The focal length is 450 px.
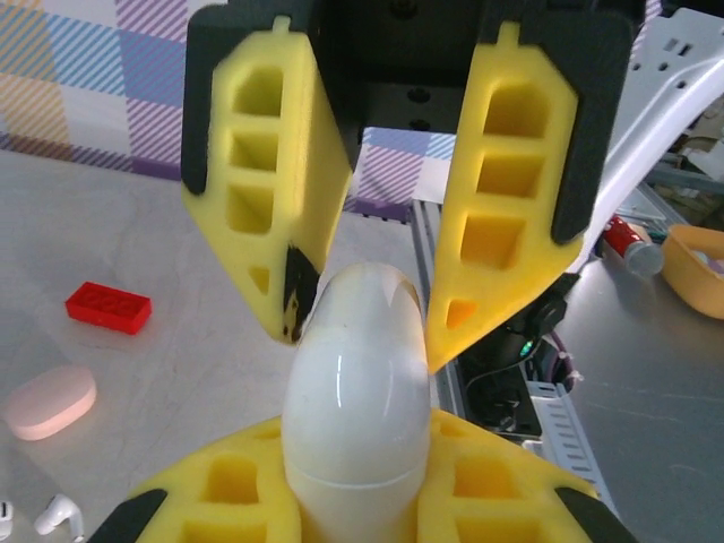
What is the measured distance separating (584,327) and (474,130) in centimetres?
55.7

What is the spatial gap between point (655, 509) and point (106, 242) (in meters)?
0.60

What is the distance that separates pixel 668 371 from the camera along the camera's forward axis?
526 mm

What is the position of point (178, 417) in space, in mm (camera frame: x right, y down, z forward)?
(-143, 117, 356)

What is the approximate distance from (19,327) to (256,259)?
409mm

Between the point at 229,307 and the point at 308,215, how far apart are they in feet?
1.26

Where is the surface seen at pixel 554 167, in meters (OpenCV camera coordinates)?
(0.035, -0.018, 0.077)

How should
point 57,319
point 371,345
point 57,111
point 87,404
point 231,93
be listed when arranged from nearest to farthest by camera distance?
point 371,345
point 231,93
point 87,404
point 57,319
point 57,111

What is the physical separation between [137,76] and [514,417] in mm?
631

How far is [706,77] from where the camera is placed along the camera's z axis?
0.29m

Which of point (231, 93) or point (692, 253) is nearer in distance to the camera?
point (231, 93)

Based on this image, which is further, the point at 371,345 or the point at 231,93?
the point at 231,93

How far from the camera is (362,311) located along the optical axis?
69 mm

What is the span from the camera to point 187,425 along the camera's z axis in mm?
352

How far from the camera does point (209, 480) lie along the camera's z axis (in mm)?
64

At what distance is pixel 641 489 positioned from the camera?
15.60 inches

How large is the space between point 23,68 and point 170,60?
0.20m

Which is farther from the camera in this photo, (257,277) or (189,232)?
(189,232)

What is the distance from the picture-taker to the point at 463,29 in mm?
104

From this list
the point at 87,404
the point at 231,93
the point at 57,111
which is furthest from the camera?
the point at 57,111

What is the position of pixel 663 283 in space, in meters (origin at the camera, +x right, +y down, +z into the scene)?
(0.481, 0.016, 0.687)

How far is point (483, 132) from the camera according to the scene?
8.5 cm

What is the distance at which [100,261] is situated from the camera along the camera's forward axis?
0.47 meters
